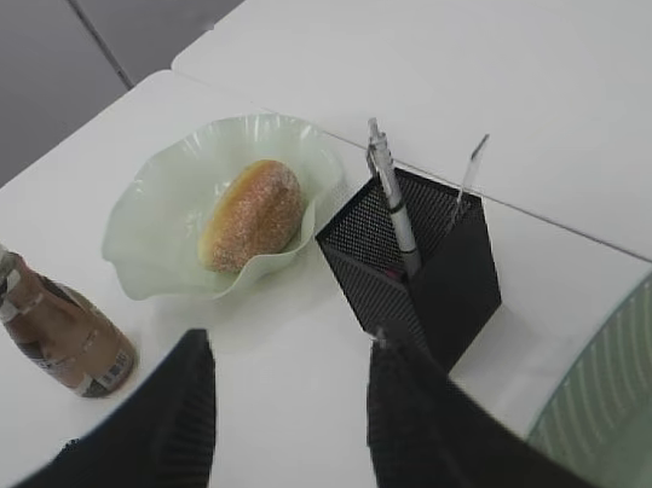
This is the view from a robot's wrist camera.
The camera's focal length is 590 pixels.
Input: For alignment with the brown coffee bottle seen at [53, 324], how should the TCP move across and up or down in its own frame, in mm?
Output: 161 left, then 168 down
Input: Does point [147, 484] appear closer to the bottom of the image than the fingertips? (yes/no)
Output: Yes.
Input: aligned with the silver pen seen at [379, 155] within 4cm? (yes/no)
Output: No.
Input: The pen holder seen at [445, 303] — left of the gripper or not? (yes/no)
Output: No.
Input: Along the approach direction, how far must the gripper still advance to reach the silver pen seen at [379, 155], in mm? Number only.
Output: 247
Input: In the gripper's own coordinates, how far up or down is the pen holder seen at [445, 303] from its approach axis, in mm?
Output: 117 down
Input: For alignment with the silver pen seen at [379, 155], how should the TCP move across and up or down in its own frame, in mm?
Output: 61 right, then 42 down
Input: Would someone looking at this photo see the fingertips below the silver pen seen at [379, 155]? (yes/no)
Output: Yes.
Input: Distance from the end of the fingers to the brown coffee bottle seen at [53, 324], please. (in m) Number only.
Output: 0.347
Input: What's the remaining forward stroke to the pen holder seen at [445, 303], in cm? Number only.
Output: 19.5
